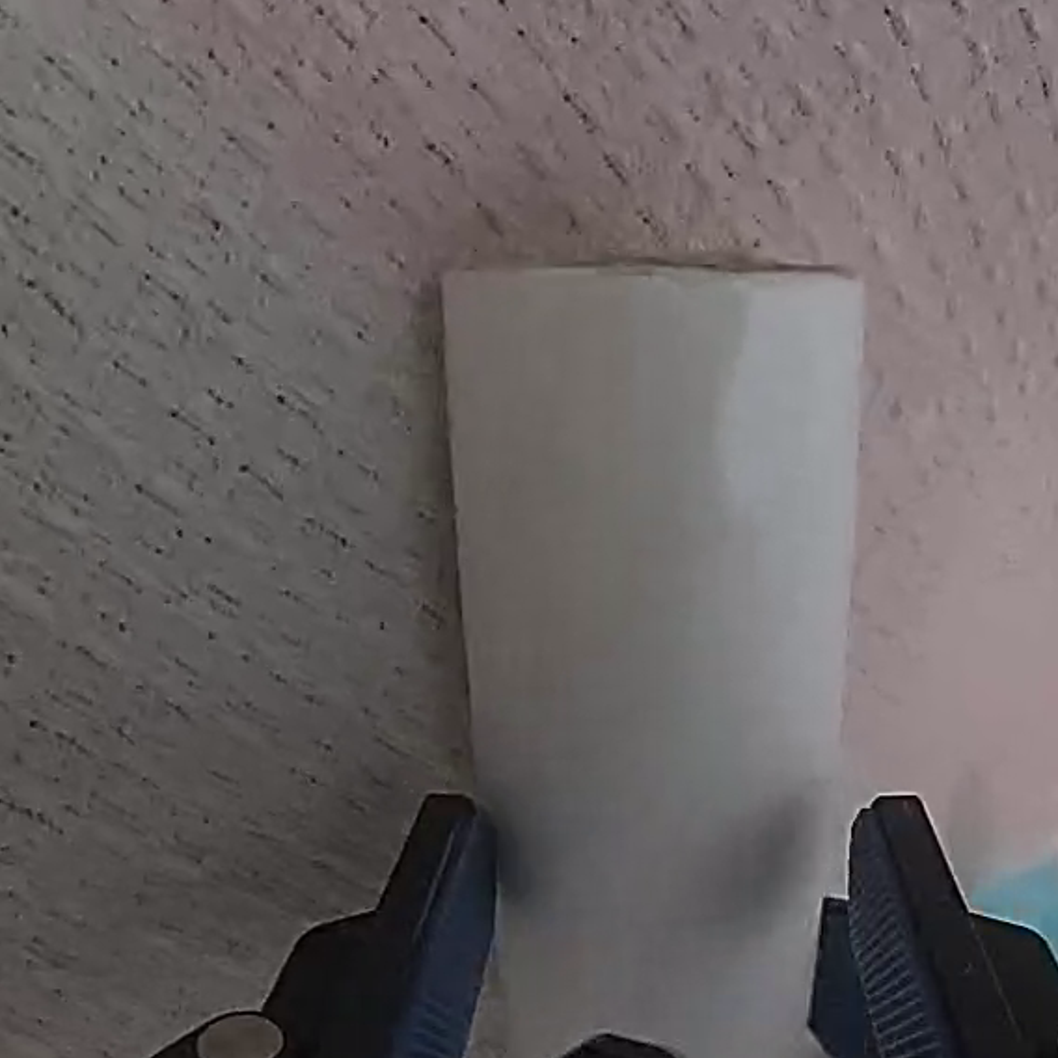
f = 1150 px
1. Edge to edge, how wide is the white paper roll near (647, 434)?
4.1 cm
